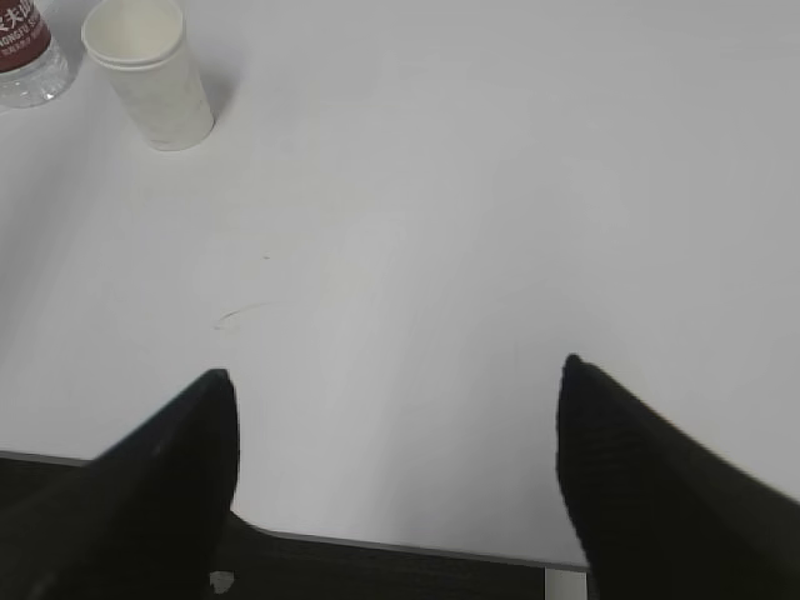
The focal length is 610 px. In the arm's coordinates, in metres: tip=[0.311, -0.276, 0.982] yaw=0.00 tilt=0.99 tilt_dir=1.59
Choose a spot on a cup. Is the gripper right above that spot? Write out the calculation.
Cup: pixel (148, 74)
Going straight down, the gripper lands at: (403, 561)
Error right in the image ≈ -0.157 m
Error up in the image ≈ 0.277 m
Image right, in the arm's axes = (cos(yaw), sin(yaw)) = (cos(0.00), sin(0.00)) = (1.000, 0.000)
Image up, in the arm's axes = (-sin(yaw), cos(yaw)) = (0.000, 1.000)
Move = error right * image right + error up * image up = -0.157 * (1.000, 0.000) + 0.277 * (0.000, 1.000) = (-0.157, 0.277) m
Target = tip + move = (0.311, -0.276) + (-0.157, 0.277) = (0.154, 0.001) m
Length of the move = sqrt((-0.157)^2 + 0.277^2) = 0.318 m
Lined up (within 0.02 m)? 0.318 >= 0.02, so no
